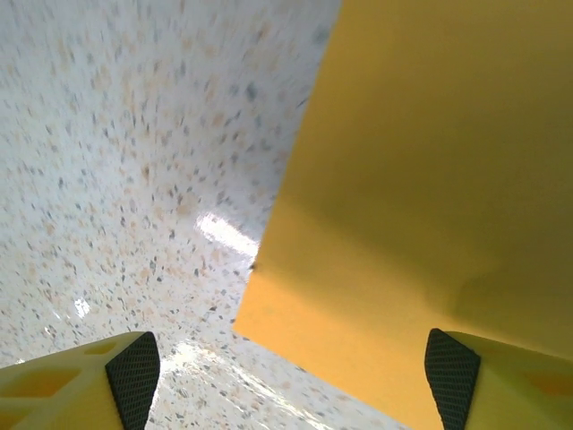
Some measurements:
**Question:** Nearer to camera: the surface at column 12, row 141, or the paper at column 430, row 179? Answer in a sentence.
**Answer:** In this photo, of the surface at column 12, row 141 and the paper at column 430, row 179, the one closer to the camera is the paper at column 430, row 179.

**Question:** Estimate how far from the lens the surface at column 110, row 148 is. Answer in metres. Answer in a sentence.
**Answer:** The surface at column 110, row 148 has a depth from the camera of 0.135 metres.

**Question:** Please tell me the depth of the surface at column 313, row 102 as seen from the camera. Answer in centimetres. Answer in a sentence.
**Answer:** The estimated depth of the surface at column 313, row 102 from the camera is 10.5 centimetres.

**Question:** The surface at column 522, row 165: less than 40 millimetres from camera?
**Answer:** No

